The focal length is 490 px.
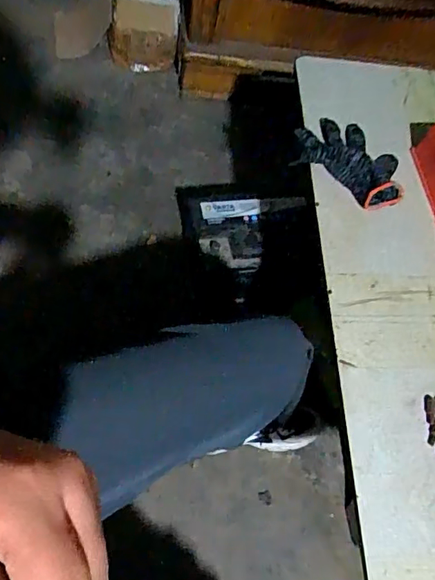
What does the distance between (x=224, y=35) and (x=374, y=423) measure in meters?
1.01

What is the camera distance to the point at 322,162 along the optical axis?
0.70 m

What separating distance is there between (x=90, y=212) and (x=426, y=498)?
0.89 meters

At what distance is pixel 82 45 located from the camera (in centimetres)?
136.7

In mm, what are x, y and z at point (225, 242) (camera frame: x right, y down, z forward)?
(13, -86, 934)

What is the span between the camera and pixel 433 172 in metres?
0.72

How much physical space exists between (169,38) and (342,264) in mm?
879

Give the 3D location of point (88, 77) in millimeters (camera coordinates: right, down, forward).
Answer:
(-323, -523, 1275)

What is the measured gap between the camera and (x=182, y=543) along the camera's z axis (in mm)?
833

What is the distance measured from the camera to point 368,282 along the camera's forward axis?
24.78 inches

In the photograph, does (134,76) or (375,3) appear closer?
(375,3)

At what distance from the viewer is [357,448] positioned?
0.52m

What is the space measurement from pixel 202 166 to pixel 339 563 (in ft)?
2.96

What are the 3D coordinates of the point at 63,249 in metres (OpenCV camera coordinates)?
(-0.345, -0.088, 1.100)

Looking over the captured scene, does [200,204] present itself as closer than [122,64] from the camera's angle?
Yes

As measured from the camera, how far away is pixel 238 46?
4.025ft

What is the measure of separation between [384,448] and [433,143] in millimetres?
441

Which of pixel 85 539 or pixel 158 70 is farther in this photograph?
pixel 158 70

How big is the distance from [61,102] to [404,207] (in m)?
0.89

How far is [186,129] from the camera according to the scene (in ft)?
4.16

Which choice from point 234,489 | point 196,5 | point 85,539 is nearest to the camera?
point 85,539

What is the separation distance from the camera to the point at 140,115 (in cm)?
128.1

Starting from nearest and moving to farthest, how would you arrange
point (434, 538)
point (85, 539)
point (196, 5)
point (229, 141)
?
point (85, 539)
point (434, 538)
point (196, 5)
point (229, 141)
